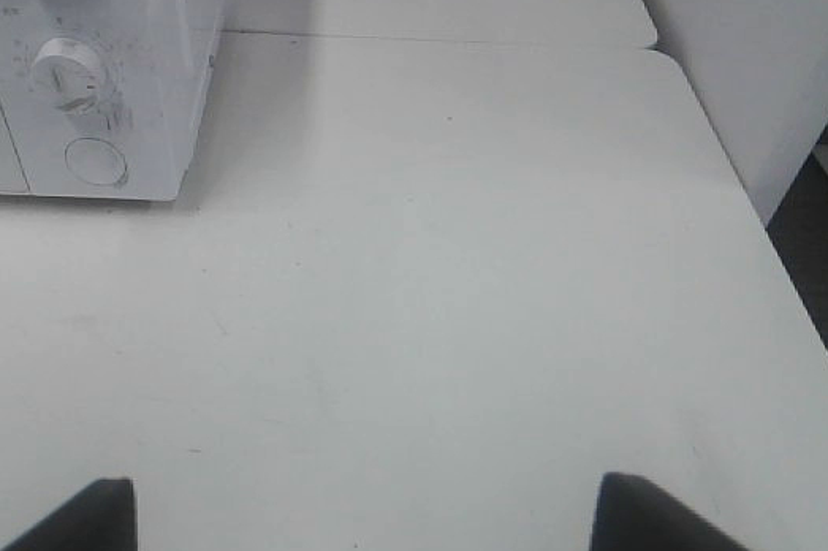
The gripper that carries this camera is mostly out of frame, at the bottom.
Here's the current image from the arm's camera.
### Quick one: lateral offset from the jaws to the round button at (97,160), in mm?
156 to the left

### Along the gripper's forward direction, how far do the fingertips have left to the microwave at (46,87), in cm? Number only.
35.2

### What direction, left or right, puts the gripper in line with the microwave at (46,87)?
left

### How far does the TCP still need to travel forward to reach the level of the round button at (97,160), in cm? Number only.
39.4

